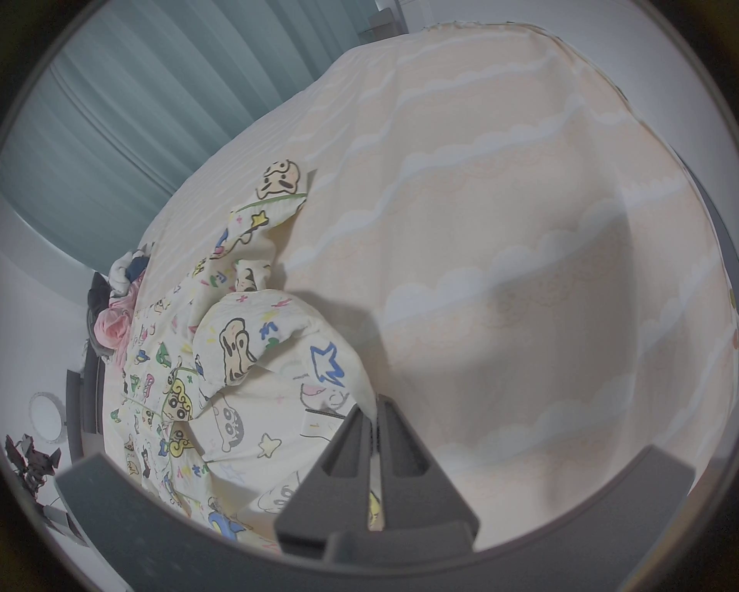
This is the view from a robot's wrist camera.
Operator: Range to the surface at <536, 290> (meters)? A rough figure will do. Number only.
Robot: 0.08
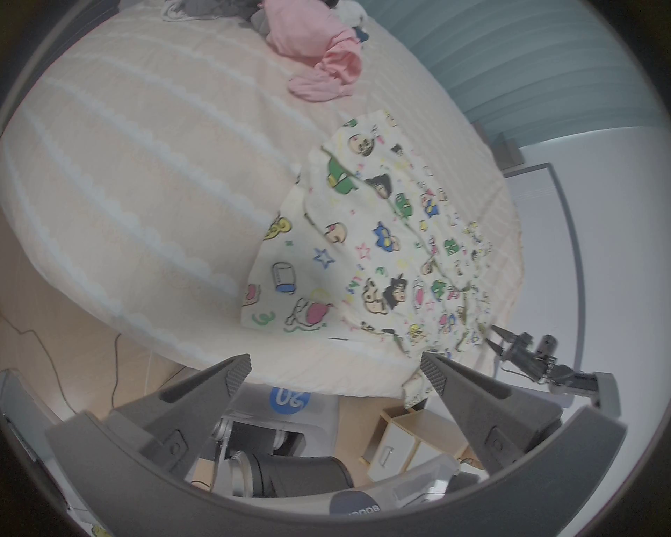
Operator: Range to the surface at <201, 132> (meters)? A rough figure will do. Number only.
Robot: 0.14
